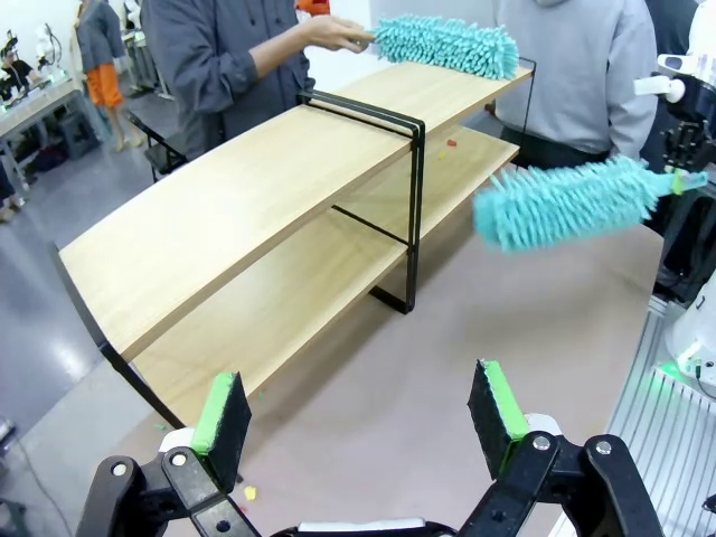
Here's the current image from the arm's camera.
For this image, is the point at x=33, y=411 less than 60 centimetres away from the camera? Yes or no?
no
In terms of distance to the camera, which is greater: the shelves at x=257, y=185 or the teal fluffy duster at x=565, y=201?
the teal fluffy duster
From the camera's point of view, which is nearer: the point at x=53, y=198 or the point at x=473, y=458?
the point at x=473, y=458
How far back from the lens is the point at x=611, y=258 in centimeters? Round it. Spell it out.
seventy-eight centimetres
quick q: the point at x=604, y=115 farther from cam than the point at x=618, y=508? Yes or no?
yes
